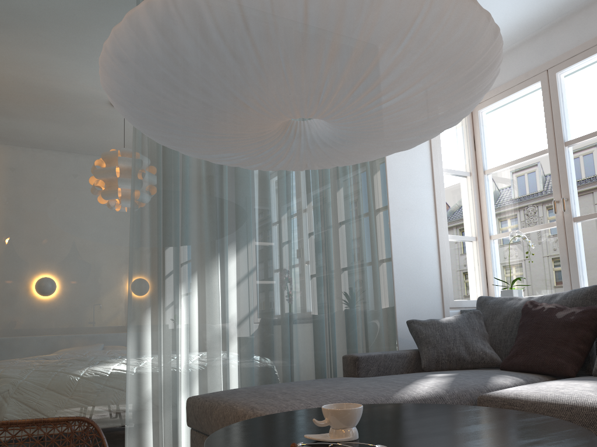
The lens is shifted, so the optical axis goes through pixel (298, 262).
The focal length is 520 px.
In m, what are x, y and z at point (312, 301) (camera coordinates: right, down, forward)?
(0.09, 0.25, 3.26)

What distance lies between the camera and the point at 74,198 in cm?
264

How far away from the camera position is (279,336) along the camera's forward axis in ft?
10.2

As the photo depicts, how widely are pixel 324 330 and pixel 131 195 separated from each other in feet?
4.66

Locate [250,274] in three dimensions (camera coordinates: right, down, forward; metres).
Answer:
(-0.29, 0.07, 3.07)

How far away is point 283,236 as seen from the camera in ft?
10.6

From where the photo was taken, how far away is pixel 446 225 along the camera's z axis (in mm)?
3933

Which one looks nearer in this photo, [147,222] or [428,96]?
[428,96]

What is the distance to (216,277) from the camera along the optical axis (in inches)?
117

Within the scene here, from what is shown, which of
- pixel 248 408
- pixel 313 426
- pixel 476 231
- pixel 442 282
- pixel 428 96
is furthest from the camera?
pixel 476 231

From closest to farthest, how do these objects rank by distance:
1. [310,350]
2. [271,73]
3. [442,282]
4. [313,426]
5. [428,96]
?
[313,426]
[271,73]
[428,96]
[310,350]
[442,282]

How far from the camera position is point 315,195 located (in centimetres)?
338

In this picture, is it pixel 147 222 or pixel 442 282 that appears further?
pixel 442 282

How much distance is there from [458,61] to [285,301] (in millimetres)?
1875

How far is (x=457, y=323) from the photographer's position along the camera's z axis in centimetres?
317

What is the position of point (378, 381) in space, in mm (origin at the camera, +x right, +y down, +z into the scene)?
(394, 588, 2536)

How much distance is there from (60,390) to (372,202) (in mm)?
2260

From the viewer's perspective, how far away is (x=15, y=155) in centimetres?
253

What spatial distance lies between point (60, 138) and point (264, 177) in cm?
116

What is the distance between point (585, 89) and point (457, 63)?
2967 centimetres

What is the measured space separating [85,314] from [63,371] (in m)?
0.29

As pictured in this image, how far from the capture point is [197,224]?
2950mm

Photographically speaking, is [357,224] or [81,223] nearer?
[81,223]
